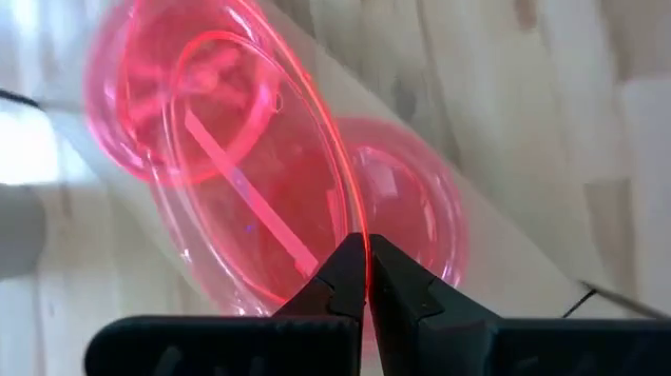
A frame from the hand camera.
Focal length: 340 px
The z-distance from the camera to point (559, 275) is 22 centimeters.
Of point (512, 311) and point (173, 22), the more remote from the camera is point (173, 22).
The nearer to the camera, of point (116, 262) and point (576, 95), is point (576, 95).
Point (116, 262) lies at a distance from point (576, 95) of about 43 centimeters.
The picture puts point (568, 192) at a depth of 27 centimeters.
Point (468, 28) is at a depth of 29 centimeters.
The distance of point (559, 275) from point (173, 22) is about 35 centimeters.
